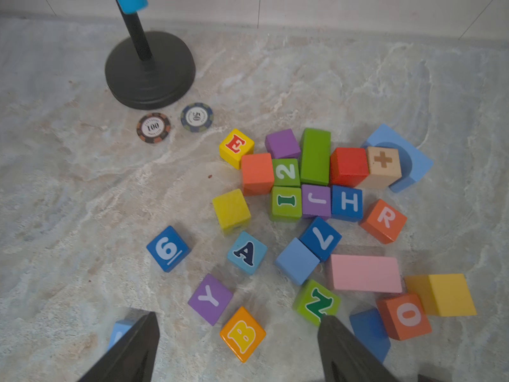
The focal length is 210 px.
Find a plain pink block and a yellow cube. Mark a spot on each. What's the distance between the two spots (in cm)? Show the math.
Plain pink block: at (368, 273), depth ≈ 19.6 cm
Yellow cube: at (442, 291), depth ≈ 17.8 cm
Difference across the image ≈ 5.1 cm
Depth difference = 19.6 - 17.8 = 1.8 cm
Total distance = √(difference across the image² + depth difference²) = √(5.1² + 1.8²) = 5.4 cm
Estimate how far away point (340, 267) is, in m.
0.198
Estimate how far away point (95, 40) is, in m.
0.322
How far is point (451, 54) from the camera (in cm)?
30.3
